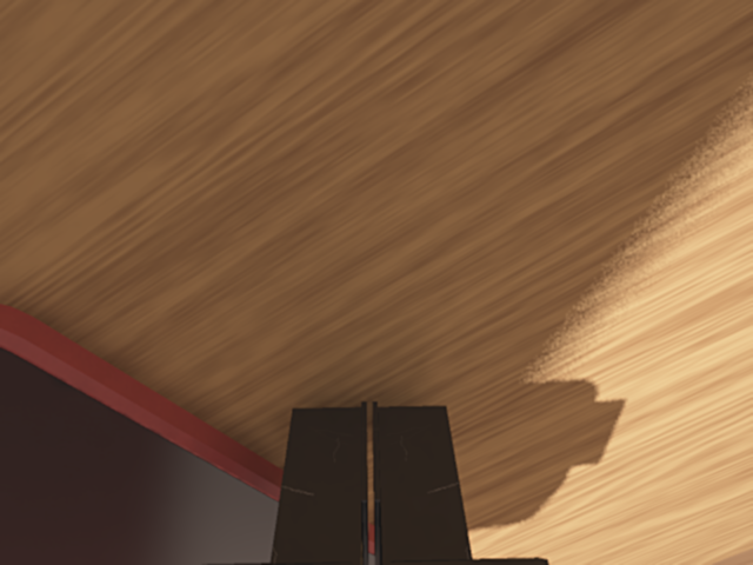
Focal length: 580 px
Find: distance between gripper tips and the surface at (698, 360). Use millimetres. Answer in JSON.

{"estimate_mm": 75}

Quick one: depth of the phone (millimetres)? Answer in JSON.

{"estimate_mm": 109}

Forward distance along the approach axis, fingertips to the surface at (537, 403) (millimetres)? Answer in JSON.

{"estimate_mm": 10}

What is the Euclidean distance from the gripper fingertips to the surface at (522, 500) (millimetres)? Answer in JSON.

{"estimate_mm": 60}

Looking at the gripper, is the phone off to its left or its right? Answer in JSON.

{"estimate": "left"}

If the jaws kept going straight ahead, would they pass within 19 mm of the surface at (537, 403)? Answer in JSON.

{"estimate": false}

